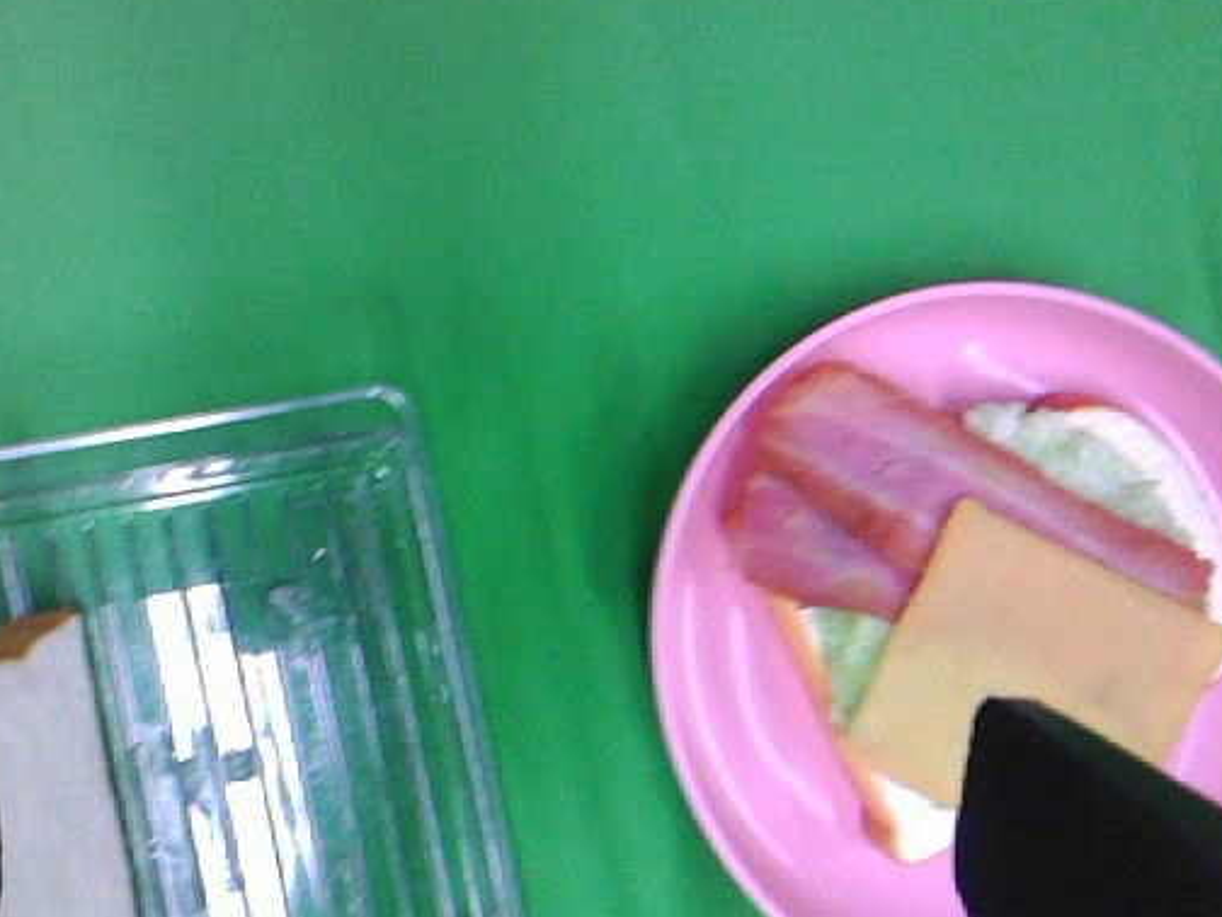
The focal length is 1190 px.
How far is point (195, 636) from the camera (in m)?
0.34
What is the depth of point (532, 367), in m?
0.35
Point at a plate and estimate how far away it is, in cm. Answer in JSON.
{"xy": [764, 782], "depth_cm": 35.2}
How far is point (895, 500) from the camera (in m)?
0.34
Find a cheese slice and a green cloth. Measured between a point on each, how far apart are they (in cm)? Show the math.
Cheese slice: pixel (1012, 614), depth ≈ 33.8 cm
Green cloth: pixel (32, 190), depth ≈ 34.0 cm
Difference in the image plane ≈ 30.1 cm
Depth difference = 34.0 − 33.8 = 0.2 cm
Straight-line distance = √(difference in the image plane² + depth difference²) = √(30.1² + 0.2²) = 30.1 cm
